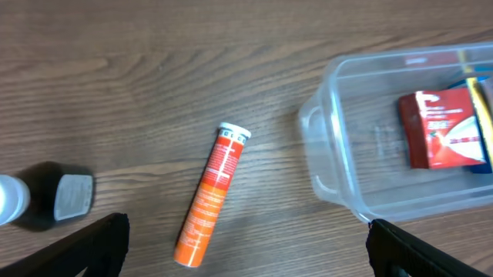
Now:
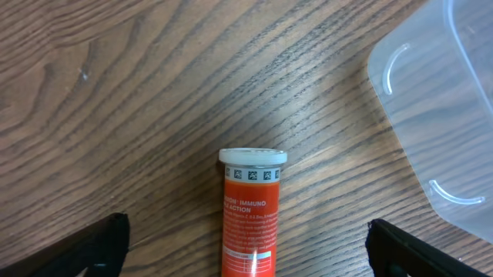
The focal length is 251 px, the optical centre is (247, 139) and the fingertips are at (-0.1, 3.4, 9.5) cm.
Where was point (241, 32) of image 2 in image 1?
[245, 76]
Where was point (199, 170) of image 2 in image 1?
[203, 133]
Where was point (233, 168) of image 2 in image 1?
[225, 130]
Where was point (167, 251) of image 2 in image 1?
[169, 170]
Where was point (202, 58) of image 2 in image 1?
[223, 81]
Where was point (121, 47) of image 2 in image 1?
[184, 61]
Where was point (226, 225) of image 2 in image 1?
[212, 157]
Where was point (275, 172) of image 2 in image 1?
[243, 139]
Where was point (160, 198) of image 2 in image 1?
[177, 141]
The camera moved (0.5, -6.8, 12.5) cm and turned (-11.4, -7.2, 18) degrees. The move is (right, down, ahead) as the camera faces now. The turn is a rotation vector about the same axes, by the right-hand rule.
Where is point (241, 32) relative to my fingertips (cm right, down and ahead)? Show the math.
Match in image 1: (245, 76)
Lens distortion: small, but the point shifts too little to triangulate reliably
Depth ~ 14.6 cm
Right of the camera = (x - centre x) * depth / focal length = (241 - 247) * 14.6 / 251 = -0.3 cm
Down from the camera = (y - centre y) * depth / focal length = (32 - 139) * 14.6 / 251 = -6.2 cm
Offset = (right, down, depth) - fingertips = (-0.3, -6.2, 14.6) - (-0.1, 3.4, 9.5) = (-0.2, -9.6, 5.1) cm
Between the fingers? no
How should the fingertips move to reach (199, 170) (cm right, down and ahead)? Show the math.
Match in image 1: (203, 133)
Lens distortion: small
Corrected for the turn = (203, 133) rotated by (11.4, 7.2, -18) degrees = (226, 93)
Parallax in y = 93 - 170 = -77 px
Pixels from centre = 93 - 139 = -46 px
Depth = (focal length * move down - pixels from centre * move ahead) / parallax = (251 * (-6.8) - (-46) * 12.5) / (-77) = (-1706.8 - (-575)) / (-77) = -1131.8 / (-77) = 14.7 cm
Right of the camera = (x - centre x) * depth / focal length = (199 - 247) * 14.7 / 251 = -2.8 cm
Down from the camera = (y - centre y) * depth / focal length = (170 - 139) * 14.7 / 251 = 1.8 cm
Offset = (right, down, depth) - fingertips = (-2.8, 1.8, 14.7) - (-0.1, 3.4, 9.5) = (-2.7, -1.6, 5.2) cm
Between the fingers? no
